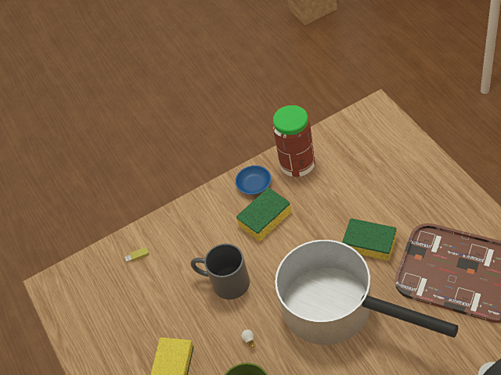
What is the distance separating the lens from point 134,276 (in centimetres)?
161.8

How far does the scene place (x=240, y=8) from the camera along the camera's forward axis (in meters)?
3.055

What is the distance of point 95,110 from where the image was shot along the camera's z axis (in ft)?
9.316

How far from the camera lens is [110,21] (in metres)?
3.122

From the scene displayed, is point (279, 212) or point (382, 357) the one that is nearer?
point (382, 357)

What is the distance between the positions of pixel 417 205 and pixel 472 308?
25.0 cm

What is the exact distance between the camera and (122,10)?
124.11 inches

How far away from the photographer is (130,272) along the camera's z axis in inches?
63.98

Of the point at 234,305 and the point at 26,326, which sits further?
the point at 26,326

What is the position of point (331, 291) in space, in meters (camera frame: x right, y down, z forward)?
(0.154, 0.197, 1.528)

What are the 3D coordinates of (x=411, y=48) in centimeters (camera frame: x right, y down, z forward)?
(56.0, -48.6, 279.9)

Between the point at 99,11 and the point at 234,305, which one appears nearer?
the point at 234,305

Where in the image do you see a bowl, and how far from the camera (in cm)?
(253,180), 171.7 cm

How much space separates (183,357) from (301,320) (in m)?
0.231

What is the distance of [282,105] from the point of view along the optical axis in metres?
2.722

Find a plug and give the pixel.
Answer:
(137,255)

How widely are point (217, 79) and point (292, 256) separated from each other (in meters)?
1.457

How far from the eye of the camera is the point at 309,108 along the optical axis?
269.6 cm

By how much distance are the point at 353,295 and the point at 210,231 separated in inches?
12.97
